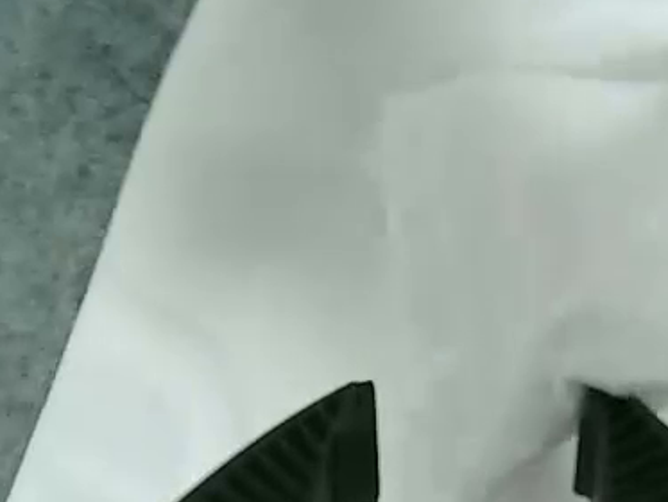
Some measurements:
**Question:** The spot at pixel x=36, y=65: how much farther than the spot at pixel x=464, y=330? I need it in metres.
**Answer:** Close to 0.042 meters.

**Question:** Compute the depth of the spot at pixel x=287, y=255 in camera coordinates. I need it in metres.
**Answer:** That's 0.178 meters.

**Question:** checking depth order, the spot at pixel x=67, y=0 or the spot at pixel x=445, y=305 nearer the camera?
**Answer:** the spot at pixel x=445, y=305

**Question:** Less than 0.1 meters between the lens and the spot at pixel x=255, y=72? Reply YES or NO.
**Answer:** NO

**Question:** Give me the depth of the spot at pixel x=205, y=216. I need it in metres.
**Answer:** Close to 0.183 meters.

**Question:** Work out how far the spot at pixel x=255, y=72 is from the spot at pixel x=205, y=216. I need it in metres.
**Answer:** Best guess: 0.033 meters.

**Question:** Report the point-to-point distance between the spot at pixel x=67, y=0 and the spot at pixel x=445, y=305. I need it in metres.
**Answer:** Somewhere around 0.110 meters.

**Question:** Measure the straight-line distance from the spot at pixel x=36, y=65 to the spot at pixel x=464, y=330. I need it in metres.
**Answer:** About 0.116 meters apart.

